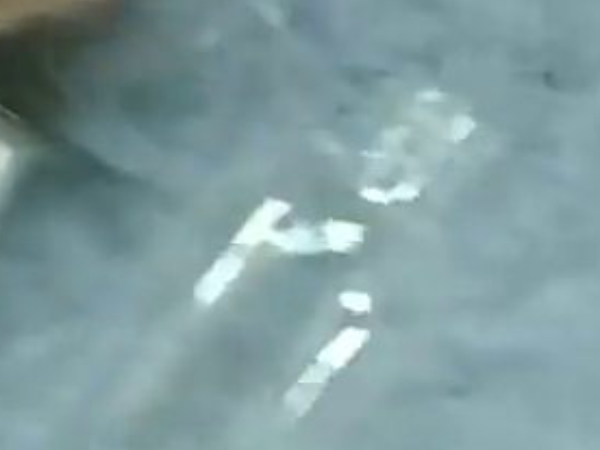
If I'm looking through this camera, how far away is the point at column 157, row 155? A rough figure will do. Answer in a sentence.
I'd say 17 centimetres.

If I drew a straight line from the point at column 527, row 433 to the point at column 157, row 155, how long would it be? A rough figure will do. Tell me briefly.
~9 centimetres

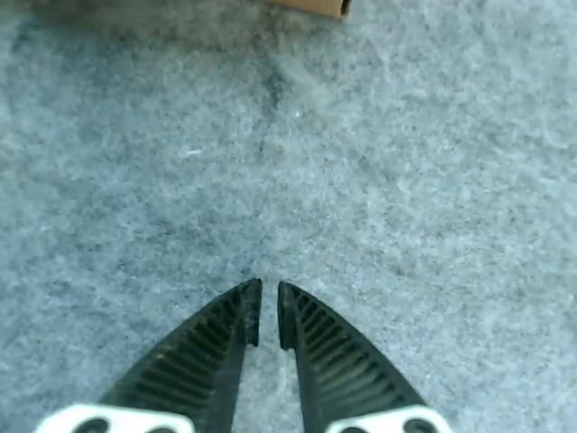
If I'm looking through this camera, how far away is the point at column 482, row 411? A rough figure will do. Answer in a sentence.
I'd say 13 centimetres.

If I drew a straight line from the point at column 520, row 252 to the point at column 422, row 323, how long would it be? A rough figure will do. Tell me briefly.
~4 centimetres

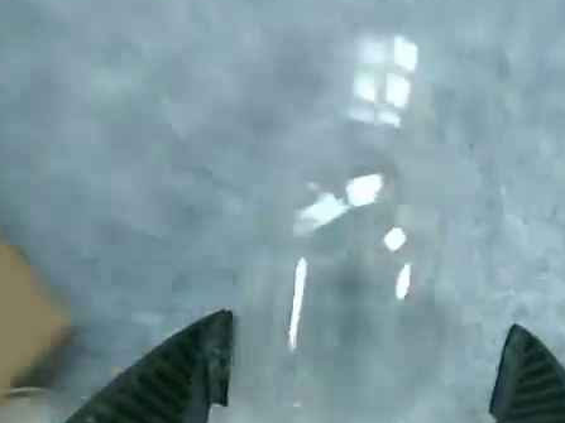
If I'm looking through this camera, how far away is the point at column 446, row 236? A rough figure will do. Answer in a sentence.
I'd say 12 centimetres.

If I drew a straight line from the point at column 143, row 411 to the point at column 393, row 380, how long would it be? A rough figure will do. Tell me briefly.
~6 centimetres

